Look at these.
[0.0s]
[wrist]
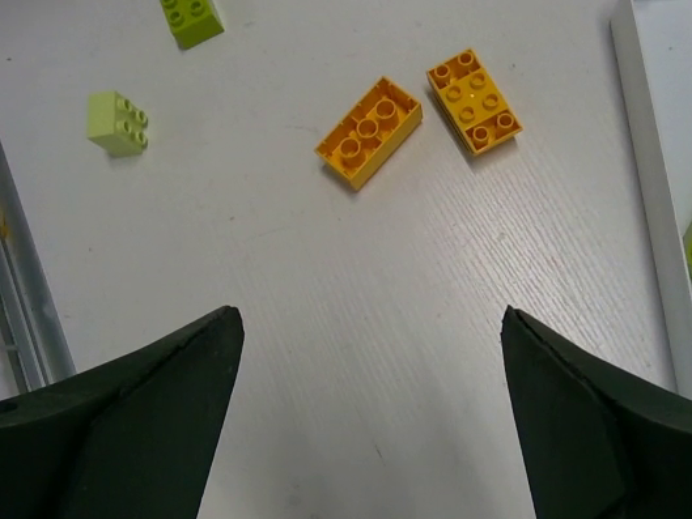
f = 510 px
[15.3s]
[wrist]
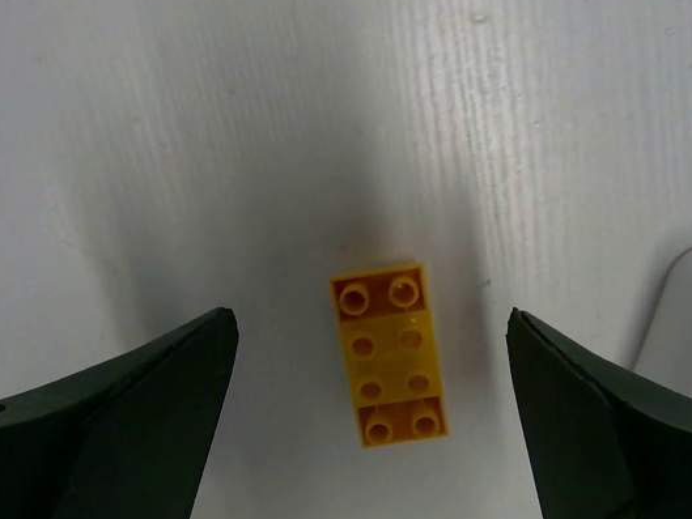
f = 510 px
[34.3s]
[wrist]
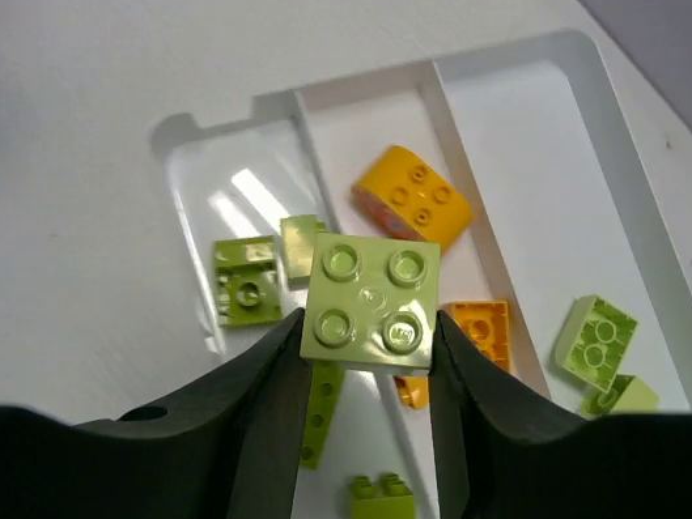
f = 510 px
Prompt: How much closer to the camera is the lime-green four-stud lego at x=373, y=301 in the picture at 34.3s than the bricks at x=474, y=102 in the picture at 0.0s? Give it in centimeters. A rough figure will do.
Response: 19 cm

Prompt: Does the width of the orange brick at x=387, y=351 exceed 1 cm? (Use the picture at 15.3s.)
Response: Yep

